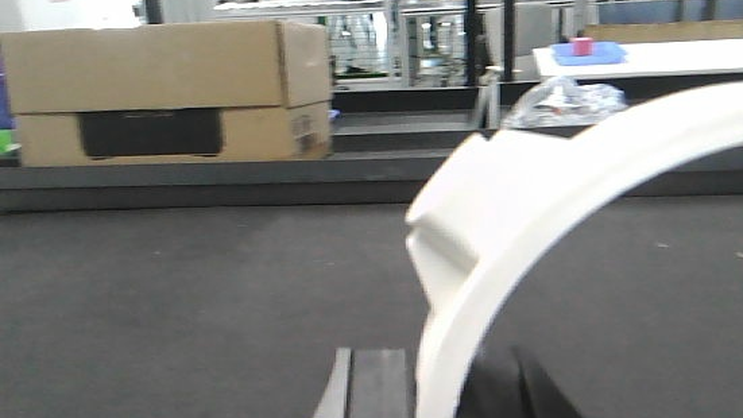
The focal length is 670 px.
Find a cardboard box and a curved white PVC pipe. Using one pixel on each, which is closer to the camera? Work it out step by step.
Cardboard box: at (274, 131), depth ≈ 105.5 cm
Curved white PVC pipe: at (510, 192), depth ≈ 9.0 cm
Depths: 9.0 < 105.5
Answer: curved white PVC pipe
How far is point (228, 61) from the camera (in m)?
1.018
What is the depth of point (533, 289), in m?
0.779
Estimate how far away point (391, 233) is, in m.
0.947
